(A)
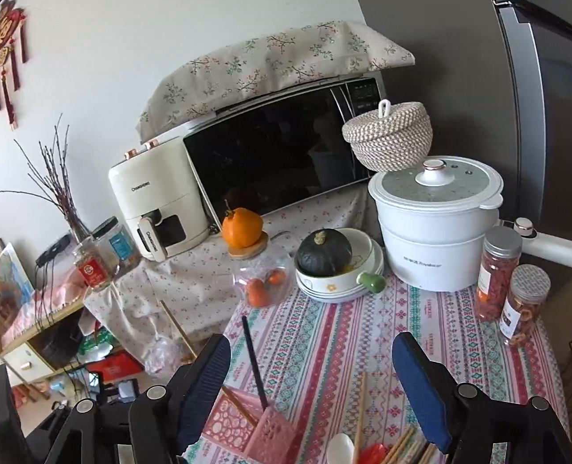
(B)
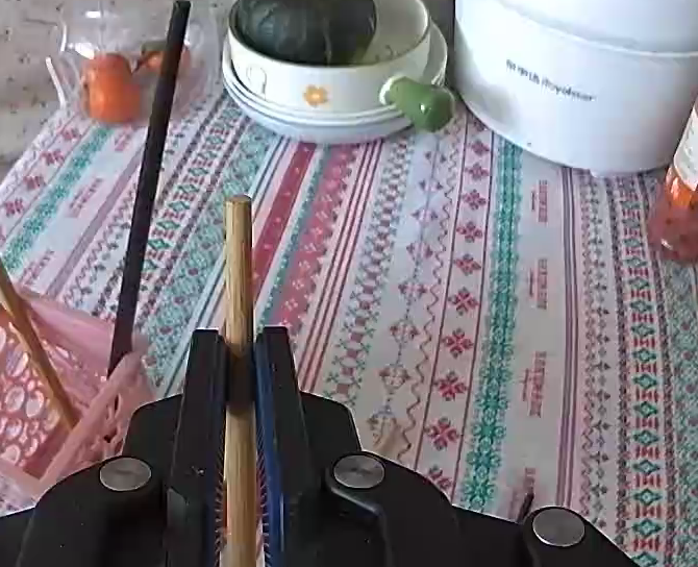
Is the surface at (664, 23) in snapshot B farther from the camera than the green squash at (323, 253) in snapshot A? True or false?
False.

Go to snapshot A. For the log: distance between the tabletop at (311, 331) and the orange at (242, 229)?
~217 millimetres.

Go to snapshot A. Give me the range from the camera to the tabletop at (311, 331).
~449 millimetres.

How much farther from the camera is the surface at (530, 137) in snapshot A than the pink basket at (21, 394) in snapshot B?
66 millimetres.

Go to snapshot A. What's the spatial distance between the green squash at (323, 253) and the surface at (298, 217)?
~234 millimetres.

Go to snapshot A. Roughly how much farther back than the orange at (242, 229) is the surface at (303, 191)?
~145 millimetres.

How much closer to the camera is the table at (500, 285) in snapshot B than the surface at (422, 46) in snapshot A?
138 millimetres.

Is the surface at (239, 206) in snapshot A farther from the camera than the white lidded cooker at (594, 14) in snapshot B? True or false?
True.

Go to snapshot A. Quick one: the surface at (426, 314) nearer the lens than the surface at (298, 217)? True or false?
True.

